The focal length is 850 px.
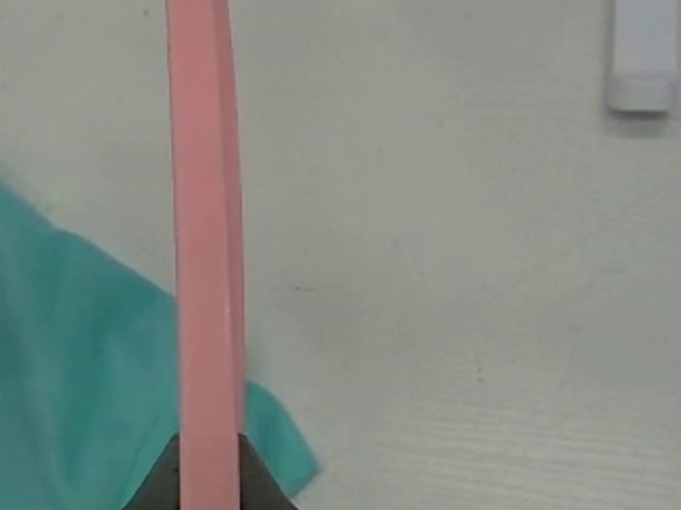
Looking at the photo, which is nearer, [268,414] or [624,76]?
[268,414]

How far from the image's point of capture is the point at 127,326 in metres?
0.40

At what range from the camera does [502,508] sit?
0.39m

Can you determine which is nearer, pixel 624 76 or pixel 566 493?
pixel 566 493

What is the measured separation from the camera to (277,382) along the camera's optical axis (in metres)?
0.42

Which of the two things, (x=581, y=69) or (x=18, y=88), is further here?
(x=18, y=88)

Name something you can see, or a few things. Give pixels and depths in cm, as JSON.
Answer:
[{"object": "t-shirt", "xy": [11, 380], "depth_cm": 40.4}]

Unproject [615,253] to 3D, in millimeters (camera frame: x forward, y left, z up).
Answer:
(431, -131, -1)

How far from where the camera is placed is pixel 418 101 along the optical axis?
0.48 metres

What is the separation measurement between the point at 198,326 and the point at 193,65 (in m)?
0.04

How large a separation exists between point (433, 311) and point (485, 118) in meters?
0.11

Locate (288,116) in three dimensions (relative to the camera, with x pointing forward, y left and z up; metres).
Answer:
(0.483, 0.031, 0.077)

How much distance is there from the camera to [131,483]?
0.38 metres

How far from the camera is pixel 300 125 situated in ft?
1.57

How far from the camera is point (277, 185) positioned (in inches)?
18.39

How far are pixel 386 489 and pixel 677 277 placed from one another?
0.17 meters

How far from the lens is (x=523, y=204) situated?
0.45 metres

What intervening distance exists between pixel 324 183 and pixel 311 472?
0.512ft
